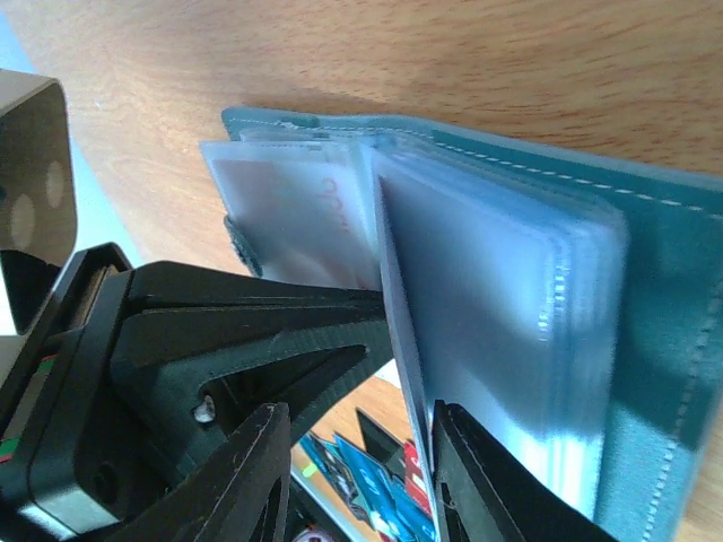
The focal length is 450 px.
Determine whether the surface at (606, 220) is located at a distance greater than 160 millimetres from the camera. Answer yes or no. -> No
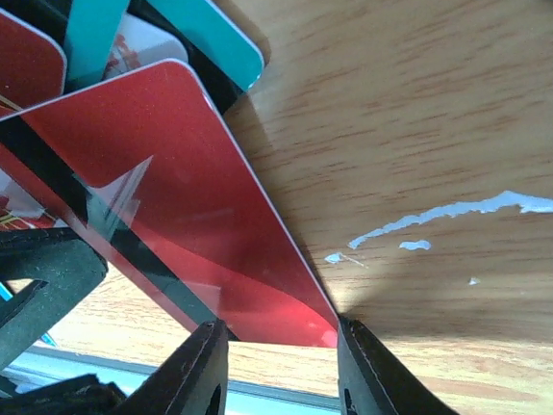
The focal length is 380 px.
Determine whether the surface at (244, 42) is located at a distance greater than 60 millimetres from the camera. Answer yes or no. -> No
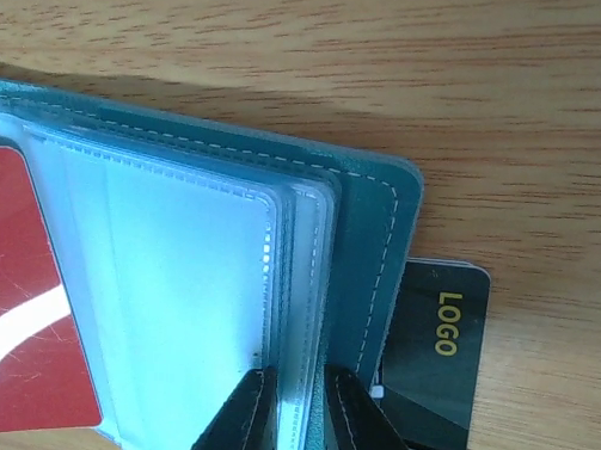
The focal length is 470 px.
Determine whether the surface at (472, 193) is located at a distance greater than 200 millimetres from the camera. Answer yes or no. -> No
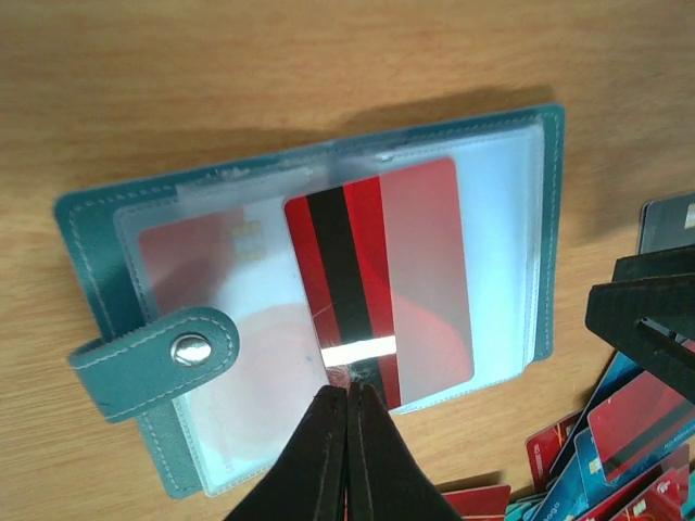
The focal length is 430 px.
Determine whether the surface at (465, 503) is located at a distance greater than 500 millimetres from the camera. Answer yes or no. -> No
